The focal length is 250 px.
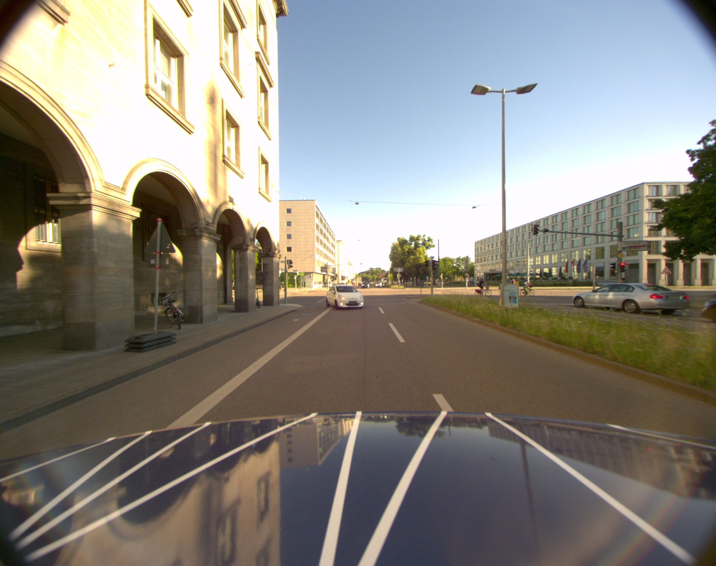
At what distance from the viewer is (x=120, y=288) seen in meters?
5.97

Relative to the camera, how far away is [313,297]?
2721 cm

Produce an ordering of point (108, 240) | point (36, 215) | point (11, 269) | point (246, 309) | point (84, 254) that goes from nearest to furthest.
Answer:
point (84, 254) → point (108, 240) → point (11, 269) → point (36, 215) → point (246, 309)

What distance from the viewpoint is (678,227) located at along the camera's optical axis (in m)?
20.0

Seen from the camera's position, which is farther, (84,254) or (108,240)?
(108,240)

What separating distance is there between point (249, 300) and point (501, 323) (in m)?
11.1

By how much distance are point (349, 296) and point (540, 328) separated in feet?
32.2

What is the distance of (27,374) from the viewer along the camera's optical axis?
4469 millimetres

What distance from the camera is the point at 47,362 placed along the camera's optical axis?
5157mm

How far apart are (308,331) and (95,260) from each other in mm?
5708

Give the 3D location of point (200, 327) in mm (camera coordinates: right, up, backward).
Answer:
(-5638, -1462, -8952)

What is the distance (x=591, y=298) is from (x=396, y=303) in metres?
10.9

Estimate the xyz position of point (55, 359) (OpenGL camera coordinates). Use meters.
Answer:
(-6.40, -1.55, -5.29)

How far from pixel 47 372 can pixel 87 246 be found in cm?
249

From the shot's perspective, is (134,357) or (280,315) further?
(280,315)

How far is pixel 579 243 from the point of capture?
7204 cm

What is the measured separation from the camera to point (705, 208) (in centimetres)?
1658

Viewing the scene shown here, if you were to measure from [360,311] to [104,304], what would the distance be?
10.5m

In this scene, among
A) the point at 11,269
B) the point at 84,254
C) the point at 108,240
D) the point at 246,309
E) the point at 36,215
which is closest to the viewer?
the point at 84,254

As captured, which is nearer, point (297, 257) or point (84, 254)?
point (84, 254)

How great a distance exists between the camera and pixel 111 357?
18.0 ft

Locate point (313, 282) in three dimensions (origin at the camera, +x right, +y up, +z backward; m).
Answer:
(-11.93, 1.01, -65.02)

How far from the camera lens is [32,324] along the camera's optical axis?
6.98 meters
